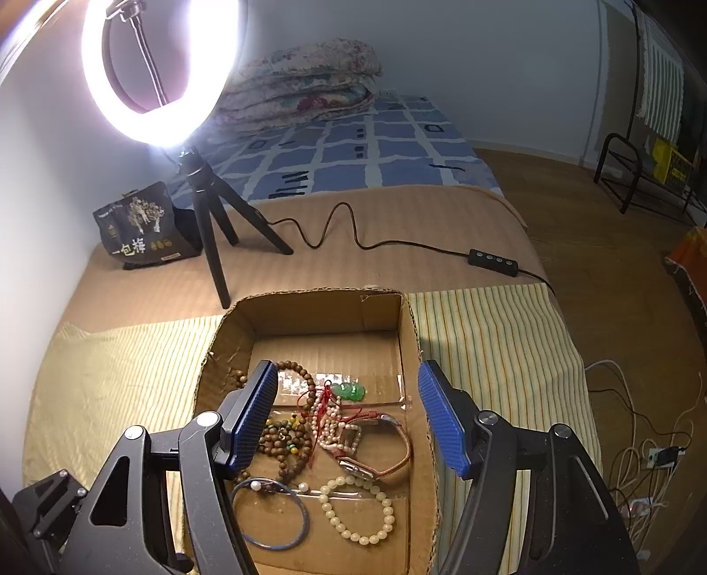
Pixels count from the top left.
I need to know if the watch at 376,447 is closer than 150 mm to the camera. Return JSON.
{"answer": false}
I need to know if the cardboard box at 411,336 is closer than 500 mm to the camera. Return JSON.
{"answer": true}
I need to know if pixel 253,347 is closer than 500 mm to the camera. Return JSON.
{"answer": true}
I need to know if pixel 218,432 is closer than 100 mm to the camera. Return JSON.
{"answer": true}
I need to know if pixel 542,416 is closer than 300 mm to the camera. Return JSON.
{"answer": true}
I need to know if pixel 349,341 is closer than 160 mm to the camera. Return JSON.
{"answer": false}
